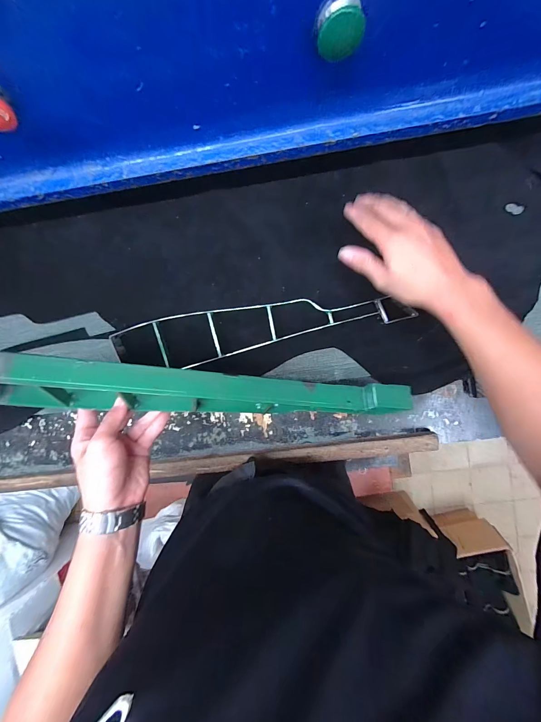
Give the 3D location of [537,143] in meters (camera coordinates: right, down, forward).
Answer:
(0.398, -0.324, 0.434)

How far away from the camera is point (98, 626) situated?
295 millimetres

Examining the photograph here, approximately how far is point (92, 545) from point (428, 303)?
0.447 metres

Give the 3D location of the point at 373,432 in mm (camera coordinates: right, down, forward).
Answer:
(185, 128, 526)

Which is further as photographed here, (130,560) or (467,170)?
(467,170)

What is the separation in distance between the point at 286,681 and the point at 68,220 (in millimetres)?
633

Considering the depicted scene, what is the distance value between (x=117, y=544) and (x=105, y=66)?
462mm

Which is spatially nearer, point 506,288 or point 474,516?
point 506,288

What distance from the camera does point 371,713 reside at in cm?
14.7

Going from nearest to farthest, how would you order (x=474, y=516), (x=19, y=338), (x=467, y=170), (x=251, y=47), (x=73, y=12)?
(x=73, y=12)
(x=251, y=47)
(x=467, y=170)
(x=19, y=338)
(x=474, y=516)

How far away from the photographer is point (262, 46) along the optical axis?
0.845 feet

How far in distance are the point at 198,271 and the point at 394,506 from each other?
1340 millimetres

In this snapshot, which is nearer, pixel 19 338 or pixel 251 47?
pixel 251 47

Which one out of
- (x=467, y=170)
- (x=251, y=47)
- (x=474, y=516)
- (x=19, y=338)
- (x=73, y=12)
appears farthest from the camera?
(x=474, y=516)

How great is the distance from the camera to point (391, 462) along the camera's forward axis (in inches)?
56.82

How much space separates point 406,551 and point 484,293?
4.012 feet

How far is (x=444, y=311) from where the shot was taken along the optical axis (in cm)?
32.8

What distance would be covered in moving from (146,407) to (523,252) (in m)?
0.611

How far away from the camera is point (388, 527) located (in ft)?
4.067

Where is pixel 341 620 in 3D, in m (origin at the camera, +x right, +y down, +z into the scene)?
(0.047, 0.171, 0.192)

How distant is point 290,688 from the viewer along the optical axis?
16.3 centimetres

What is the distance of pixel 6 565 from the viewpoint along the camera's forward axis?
1.110 m

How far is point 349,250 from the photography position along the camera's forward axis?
366 millimetres
